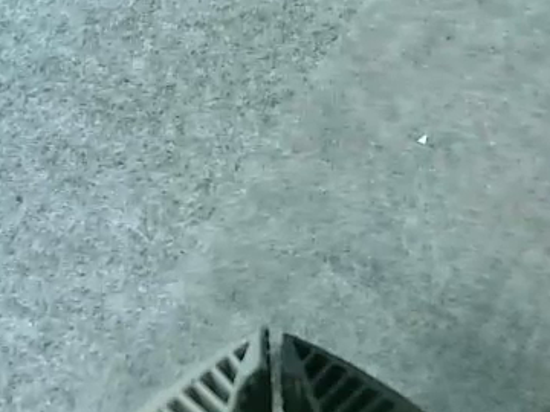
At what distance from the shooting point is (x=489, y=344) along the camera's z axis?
6.71 inches

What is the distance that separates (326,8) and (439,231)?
0.079m

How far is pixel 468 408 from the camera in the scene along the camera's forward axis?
0.544ft

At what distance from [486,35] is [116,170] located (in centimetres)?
11.5

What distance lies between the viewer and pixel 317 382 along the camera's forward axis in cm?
11.6

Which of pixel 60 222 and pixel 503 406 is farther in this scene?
pixel 60 222

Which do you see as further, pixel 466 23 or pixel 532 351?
pixel 466 23

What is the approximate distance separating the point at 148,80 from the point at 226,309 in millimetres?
77

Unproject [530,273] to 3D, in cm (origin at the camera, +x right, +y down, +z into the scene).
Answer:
(6.7, 1.8, 17.5)

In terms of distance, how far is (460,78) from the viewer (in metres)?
0.198

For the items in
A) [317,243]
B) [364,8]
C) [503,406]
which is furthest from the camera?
[364,8]

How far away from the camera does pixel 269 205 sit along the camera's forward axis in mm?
195

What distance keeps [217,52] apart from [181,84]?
1.5cm

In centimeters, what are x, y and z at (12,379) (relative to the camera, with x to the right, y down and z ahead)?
(-7.0, 4.7, 18.9)

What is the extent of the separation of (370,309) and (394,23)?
0.288 ft

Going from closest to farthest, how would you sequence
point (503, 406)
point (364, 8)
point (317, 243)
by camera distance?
point (503, 406)
point (317, 243)
point (364, 8)

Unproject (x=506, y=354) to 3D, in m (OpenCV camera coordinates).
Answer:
(0.058, 0.037, 0.169)

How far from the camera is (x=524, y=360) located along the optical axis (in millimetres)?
168

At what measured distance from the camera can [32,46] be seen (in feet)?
0.746

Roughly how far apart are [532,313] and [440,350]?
25 mm

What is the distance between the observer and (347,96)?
0.664 ft

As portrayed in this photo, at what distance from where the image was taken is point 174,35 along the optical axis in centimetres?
22.0
